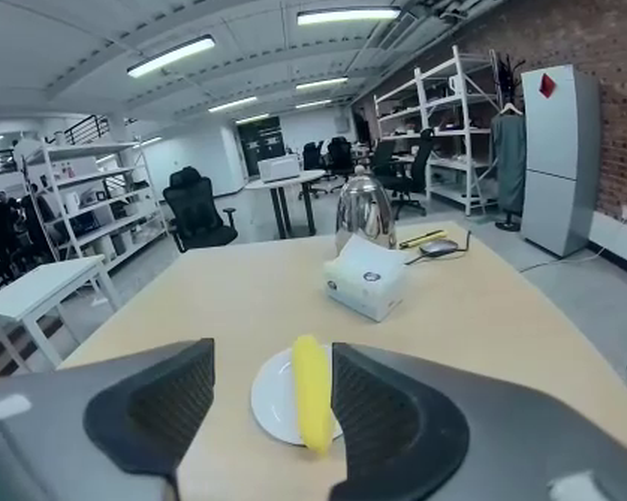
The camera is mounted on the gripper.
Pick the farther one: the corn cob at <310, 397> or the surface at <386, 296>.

The surface at <386, 296> is farther.

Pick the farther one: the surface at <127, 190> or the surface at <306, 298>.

The surface at <127, 190> is farther.

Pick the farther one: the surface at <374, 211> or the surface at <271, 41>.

The surface at <271, 41> is farther.

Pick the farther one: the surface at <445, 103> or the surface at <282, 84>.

The surface at <282, 84> is farther.

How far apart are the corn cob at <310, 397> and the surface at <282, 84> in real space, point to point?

Best guess: 5.71 m.

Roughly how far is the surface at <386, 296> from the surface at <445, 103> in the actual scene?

3.34 m or so.

